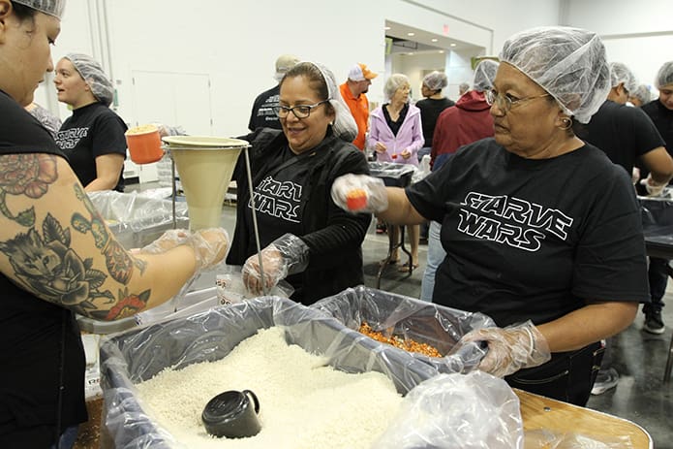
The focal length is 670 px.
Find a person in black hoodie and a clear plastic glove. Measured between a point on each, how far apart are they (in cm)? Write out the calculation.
Person in black hoodie: at (300, 194), depth ≈ 164.1 cm
Clear plastic glove: at (510, 348), depth ≈ 115.3 cm
Difference in the image plane ≈ 48.5 cm
Depth difference = 164.1 - 115.3 = 48.8 cm
Distance = sqrt(difference in the image plane^2 + depth difference^2) = sqrt(48.5^2 + 48.8^2) = 68.8 cm
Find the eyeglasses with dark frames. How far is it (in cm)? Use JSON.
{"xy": [507, 100], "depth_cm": 134.9}
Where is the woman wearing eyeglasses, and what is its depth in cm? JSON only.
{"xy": [535, 219], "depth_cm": 130.8}
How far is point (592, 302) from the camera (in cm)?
128.6
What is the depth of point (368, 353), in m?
1.084
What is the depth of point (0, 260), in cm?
87.3
